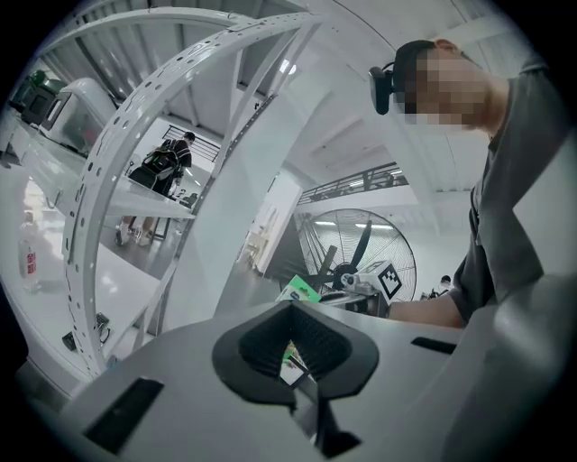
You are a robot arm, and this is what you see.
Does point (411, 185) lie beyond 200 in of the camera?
no

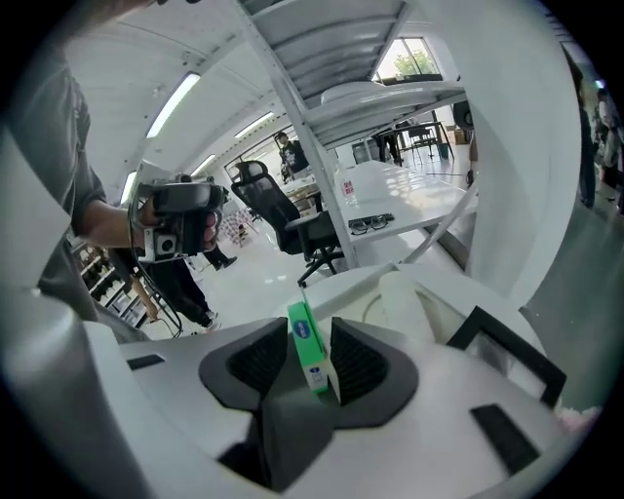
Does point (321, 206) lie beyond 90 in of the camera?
no

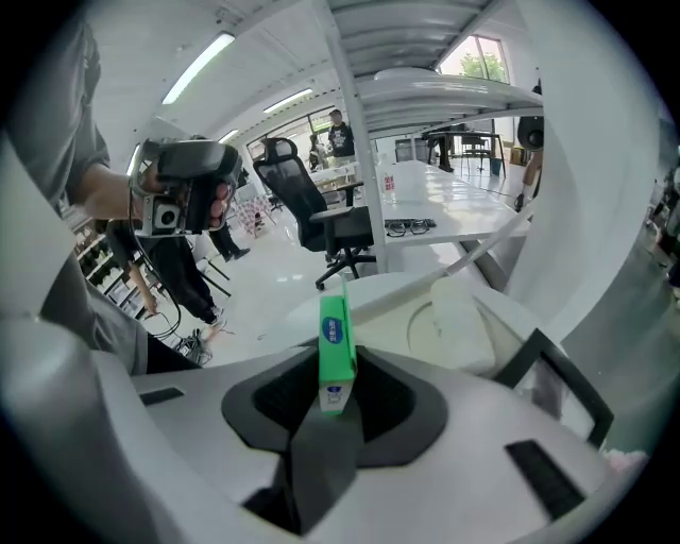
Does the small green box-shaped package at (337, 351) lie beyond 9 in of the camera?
no

